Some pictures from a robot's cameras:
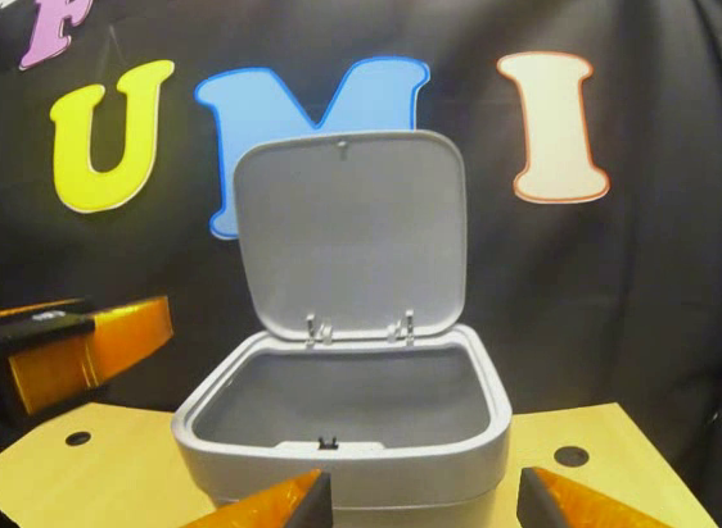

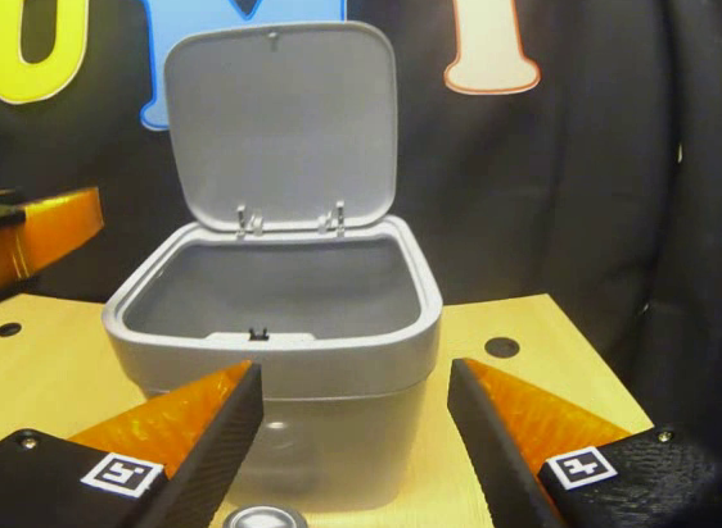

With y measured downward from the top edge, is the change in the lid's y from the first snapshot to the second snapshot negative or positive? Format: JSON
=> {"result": "negative"}
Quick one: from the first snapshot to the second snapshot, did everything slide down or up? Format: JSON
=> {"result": "up"}
